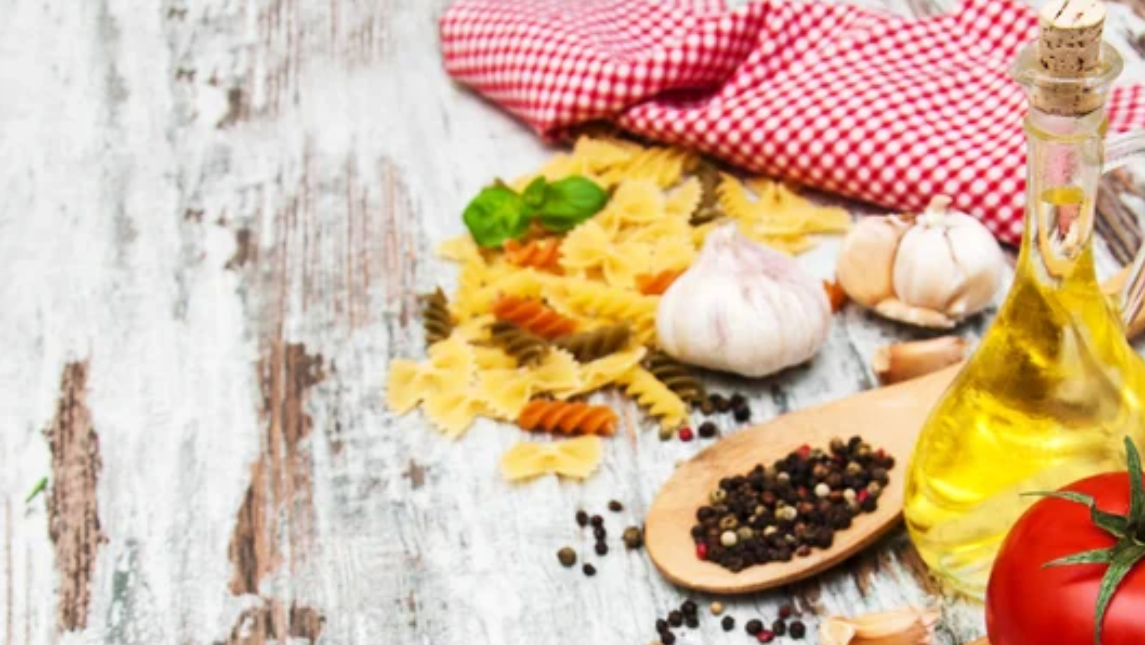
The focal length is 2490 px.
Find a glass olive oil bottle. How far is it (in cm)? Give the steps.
Pixel: (1048, 323)
Opposite edges: (979, 591), (1100, 7)
Size in the image = sqrt((1100 - 979)**2 + (591 - 7)**2) = 596 px
Real size ~ 18.3 cm
Depth = focal length * real size / size in the image = 2490 * 18.3 / 596 = 76.5 cm
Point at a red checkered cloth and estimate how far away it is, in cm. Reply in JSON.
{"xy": [786, 87], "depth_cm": 99.5}
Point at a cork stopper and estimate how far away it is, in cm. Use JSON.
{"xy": [1072, 57], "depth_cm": 68.6}
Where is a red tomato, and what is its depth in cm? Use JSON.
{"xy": [1143, 624], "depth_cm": 67.9}
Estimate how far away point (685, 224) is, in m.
0.965
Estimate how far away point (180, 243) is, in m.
1.011
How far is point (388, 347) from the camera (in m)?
0.939
